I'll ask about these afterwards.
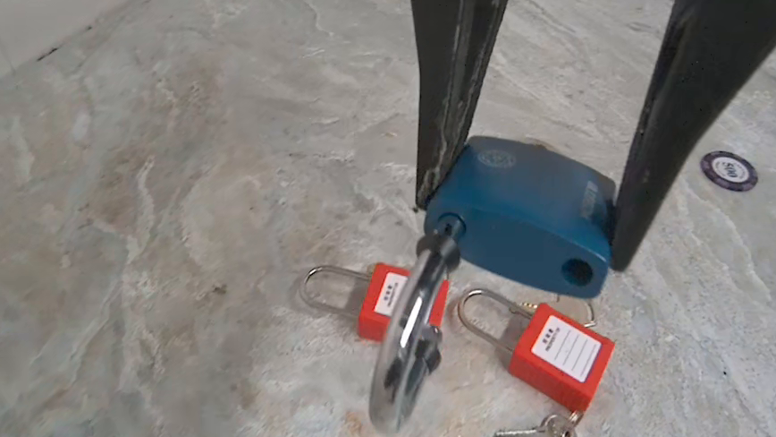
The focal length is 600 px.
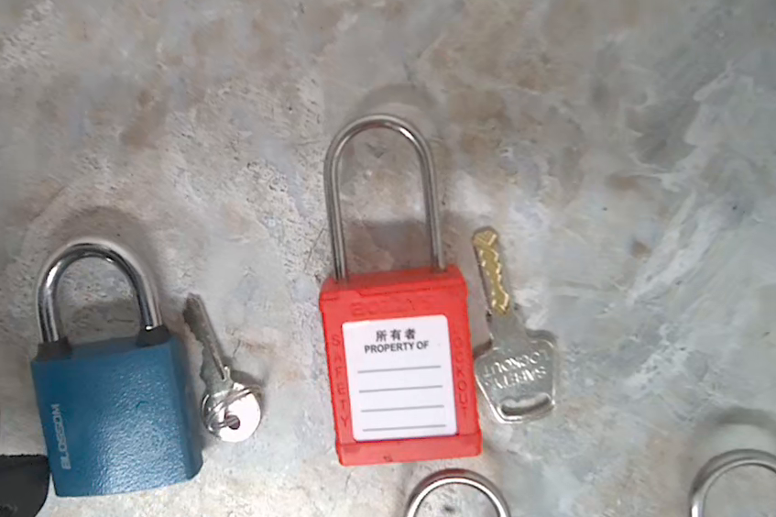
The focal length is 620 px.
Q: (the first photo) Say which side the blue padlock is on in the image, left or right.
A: right
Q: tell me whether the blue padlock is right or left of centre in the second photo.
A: left
